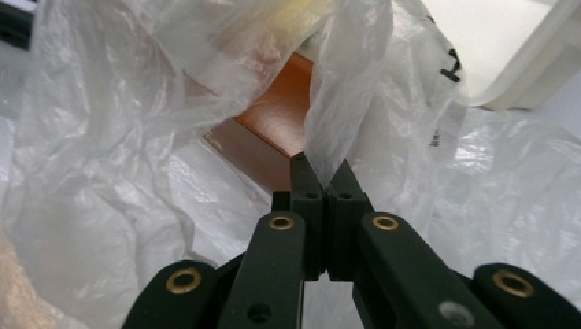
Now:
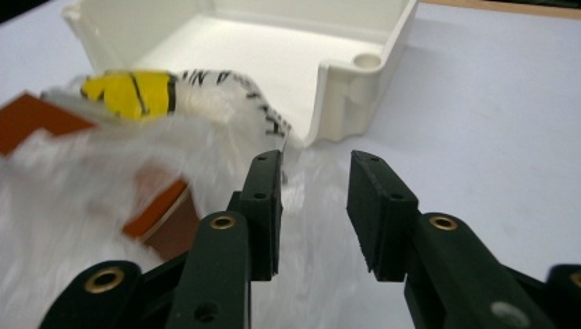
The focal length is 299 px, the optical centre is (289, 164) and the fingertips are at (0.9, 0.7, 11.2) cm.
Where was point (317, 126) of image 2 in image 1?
[504, 87]
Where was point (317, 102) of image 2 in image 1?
[519, 56]
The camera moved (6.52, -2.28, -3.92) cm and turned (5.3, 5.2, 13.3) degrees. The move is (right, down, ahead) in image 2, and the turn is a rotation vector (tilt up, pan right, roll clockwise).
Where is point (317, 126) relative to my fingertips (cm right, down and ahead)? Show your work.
In image 1: (504, 87)
Lens distortion: small
With the camera's turn undone = (504, 87) rotated by (-5.3, -5.2, -13.3) degrees = (443, 79)
Parallax in x = 443 - 317 = 126 px
Pixels from centre = 443 - 289 = 154 px
Depth = (focal length · move right - pixels from centre · move ahead) / parallax = (299 · 6.52 - 154 · (-3.92)) / 126 = (1949.48 - (-603.68)) / 126 = 2553.16 / 126 = 20.3 cm
Right of the camera = (x - centre x) · depth / focal length = (317 - 289) · 20.3 / 299 = 1.9 cm
Down from the camera = (y - centre y) · depth / focal length = (126 - 164) · 20.3 / 299 = -2.6 cm
Offset = (right, down, depth) - fingertips = (1.9, -2.6, 20.3) - (0.9, 0.7, 11.2) = (1.0, -3.3, 9.1) cm
Is that point where the fingertips would close? no
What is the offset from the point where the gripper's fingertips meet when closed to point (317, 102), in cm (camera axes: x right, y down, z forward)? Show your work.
In image 1: (519, 56)
Lens distortion: small
With the camera's turn undone = (519, 56) rotated by (-5.3, -5.2, -13.3) degrees = (447, 49)
Parallax in x = 447 - 317 = 130 px
Pixels from centre = 447 - 289 = 158 px
Depth = (focal length · move right - pixels from centre · move ahead) / parallax = (299 · 6.52 - 158 · (-3.92)) / 130 = (1949.48 - (-619.36)) / 130 = 2568.84 / 130 = 19.8 cm
Right of the camera = (x - centre x) · depth / focal length = (317 - 289) · 19.8 / 299 = 1.9 cm
Down from the camera = (y - centre y) · depth / focal length = (102 - 164) · 19.8 / 299 = -4.1 cm
Offset = (right, down, depth) - fingertips = (1.9, -4.1, 19.8) - (0.9, 0.7, 11.2) = (1.0, -4.8, 8.6) cm
Is that point where the fingertips would close? no
